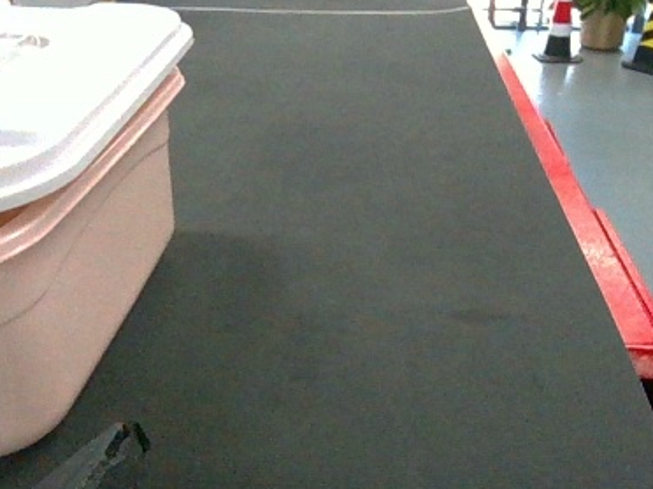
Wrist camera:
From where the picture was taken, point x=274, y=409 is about 42.7 cm away.
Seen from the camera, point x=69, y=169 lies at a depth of 33.7 cm.
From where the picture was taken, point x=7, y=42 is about 46.2 cm away.
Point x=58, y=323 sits 38.2 cm from the camera.
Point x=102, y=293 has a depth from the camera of 44.2 cm.
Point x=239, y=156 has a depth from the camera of 80.6 cm.
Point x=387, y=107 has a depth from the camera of 95.6 cm.
